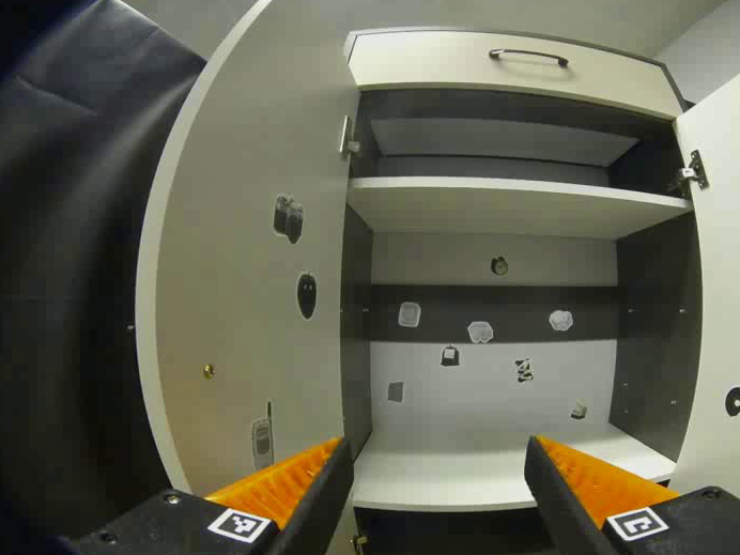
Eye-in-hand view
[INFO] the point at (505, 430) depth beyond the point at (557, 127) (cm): 9.3
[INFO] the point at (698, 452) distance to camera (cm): 22.4
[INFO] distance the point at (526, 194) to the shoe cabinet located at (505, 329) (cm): 29.9
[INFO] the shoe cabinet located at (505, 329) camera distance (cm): 56.8
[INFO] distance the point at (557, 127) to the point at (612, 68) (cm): 15.9
